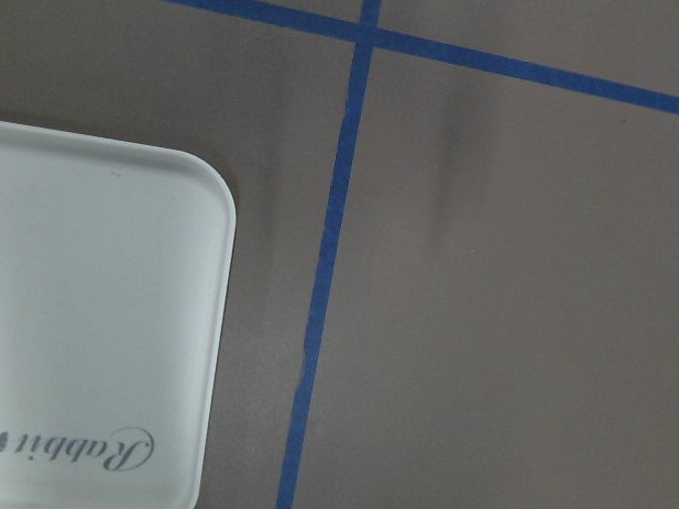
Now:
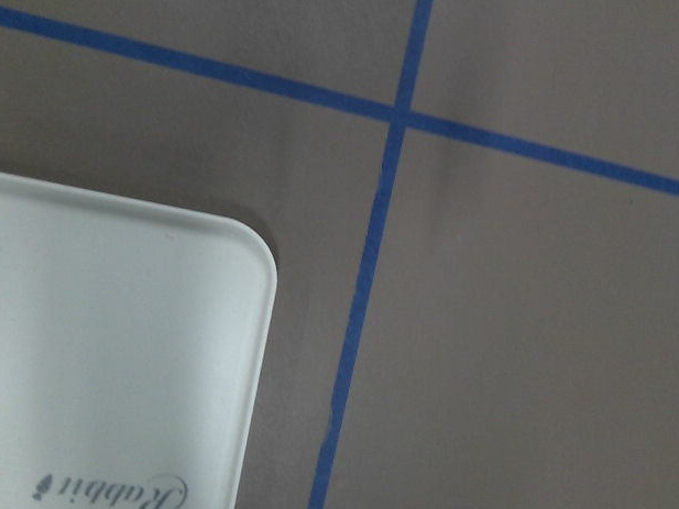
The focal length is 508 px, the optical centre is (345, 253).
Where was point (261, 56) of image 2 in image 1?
out of view
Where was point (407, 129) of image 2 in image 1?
[375, 48]
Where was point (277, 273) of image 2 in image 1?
[236, 210]
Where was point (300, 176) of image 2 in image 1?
[258, 103]
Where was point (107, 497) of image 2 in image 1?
[68, 453]
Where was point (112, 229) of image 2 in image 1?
[54, 166]
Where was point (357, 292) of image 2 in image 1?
[325, 230]
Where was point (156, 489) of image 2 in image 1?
[121, 443]
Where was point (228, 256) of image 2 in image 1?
[182, 193]
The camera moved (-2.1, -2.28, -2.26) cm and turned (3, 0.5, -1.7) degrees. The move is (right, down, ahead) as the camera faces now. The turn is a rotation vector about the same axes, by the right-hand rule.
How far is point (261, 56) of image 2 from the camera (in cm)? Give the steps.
Same point in image 1: out of view, so can't triangulate
Estimated depth ≈ 29.3 cm
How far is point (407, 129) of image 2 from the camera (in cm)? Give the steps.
Same point in image 1: (375, 48)
Lens distortion: small
Corrected for the turn = (375, 48) rotated by (-3, -0.5, 1.7) degrees = (376, 79)
Disparity in y = 79 − 129 = -50 px
Pixels from centre = 79 − 253 = -174 px
Depth = (focal length × move down − pixels from centre × move ahead) / disparity = (508 × (-2.28) − (-174) × (-2.26)) / (-50) = (-1158.24 − 393.24) / (-50) = -1551.48 / (-50) = 31.0 cm
